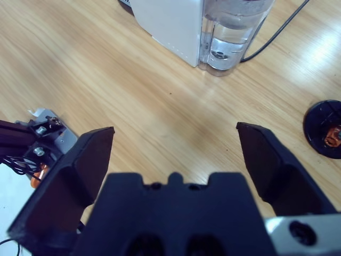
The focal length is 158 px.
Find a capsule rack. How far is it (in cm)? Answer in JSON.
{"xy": [326, 128], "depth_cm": 27.3}
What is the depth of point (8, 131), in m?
0.246
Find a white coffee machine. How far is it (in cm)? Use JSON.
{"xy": [170, 21], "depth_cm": 26.3}
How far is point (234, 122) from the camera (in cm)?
30.9
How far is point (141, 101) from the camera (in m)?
0.333
